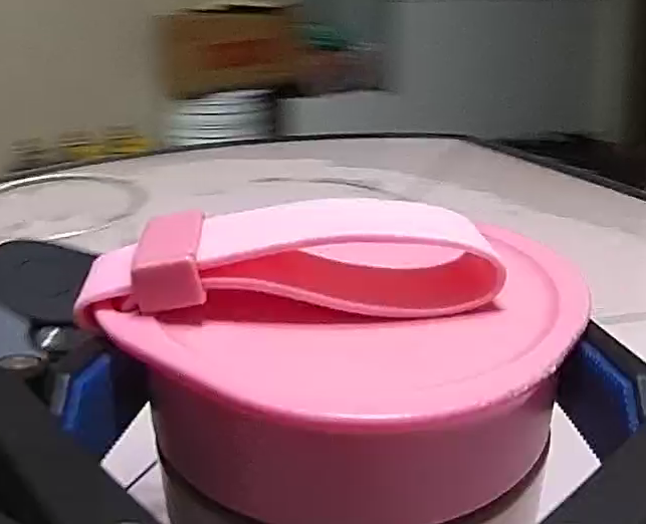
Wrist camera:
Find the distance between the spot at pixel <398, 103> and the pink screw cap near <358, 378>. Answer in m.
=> My estimate is 2.488 metres.
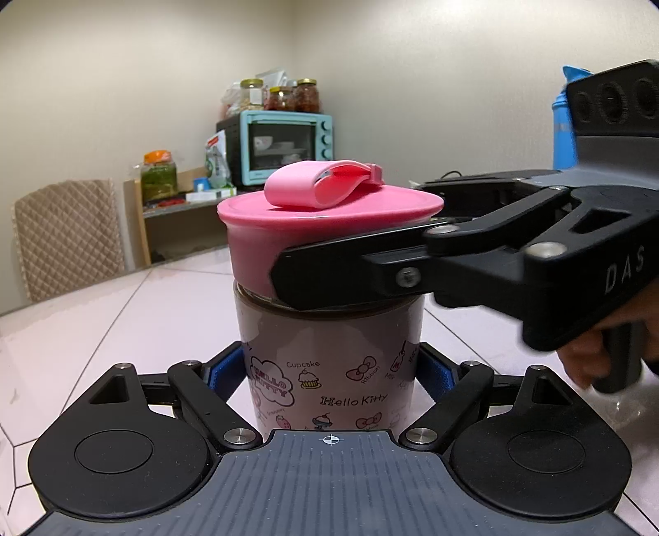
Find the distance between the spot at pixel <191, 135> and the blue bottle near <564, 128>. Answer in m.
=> My estimate is 1.309 metres.
